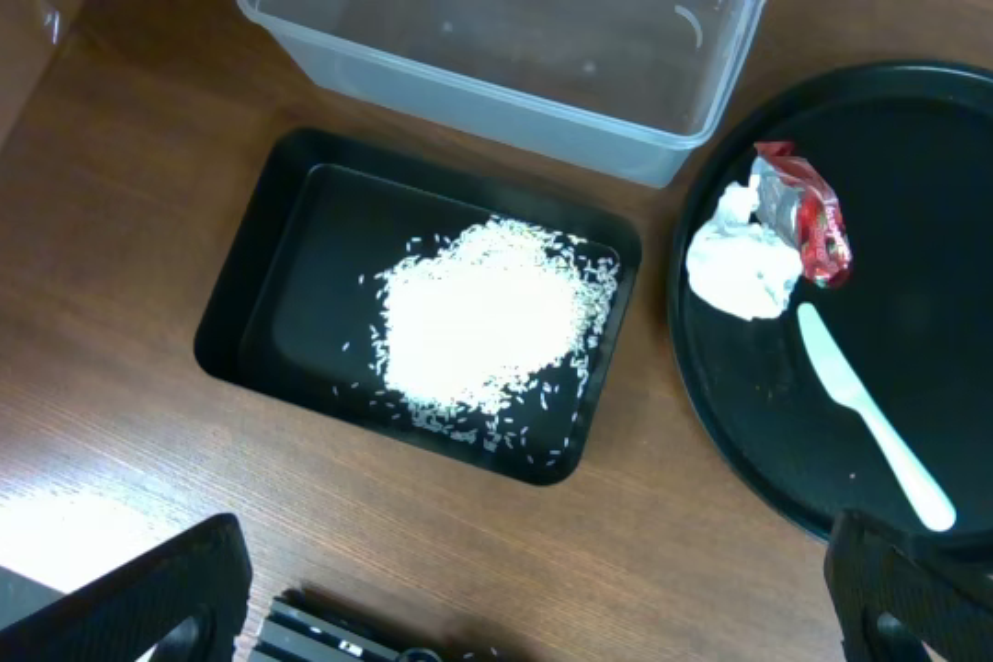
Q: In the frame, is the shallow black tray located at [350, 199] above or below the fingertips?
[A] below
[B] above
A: [B] above
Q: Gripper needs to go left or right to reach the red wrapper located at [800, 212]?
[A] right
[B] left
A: [A] right
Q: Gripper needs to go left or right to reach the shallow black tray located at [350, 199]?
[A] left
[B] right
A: [A] left
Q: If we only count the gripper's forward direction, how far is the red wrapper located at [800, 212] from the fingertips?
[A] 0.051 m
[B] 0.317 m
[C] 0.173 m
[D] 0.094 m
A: [B] 0.317 m
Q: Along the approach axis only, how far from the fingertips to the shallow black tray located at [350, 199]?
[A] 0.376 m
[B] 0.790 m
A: [A] 0.376 m
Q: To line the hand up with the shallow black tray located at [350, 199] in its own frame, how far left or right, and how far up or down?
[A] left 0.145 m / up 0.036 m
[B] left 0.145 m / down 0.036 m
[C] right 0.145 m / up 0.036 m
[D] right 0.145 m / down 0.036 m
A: [B] left 0.145 m / down 0.036 m
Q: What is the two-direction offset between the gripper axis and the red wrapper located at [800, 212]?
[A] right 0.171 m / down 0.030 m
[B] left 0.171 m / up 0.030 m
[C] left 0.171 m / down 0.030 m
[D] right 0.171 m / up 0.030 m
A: [A] right 0.171 m / down 0.030 m
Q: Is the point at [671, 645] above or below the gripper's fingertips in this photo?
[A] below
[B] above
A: [A] below
